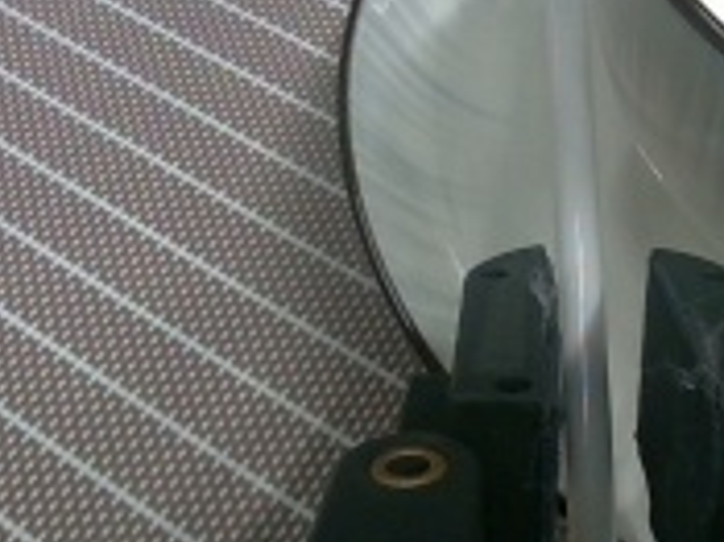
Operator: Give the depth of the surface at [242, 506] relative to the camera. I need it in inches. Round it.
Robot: Depth: 6 inches.
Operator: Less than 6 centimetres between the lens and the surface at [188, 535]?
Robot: No
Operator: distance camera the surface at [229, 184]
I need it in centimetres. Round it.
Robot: 17 centimetres.
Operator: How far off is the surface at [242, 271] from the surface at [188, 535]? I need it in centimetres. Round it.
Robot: About 5 centimetres, straight-line.
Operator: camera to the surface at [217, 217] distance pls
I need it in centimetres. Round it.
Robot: 17 centimetres.
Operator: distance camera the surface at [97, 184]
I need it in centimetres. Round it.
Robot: Approximately 18 centimetres.
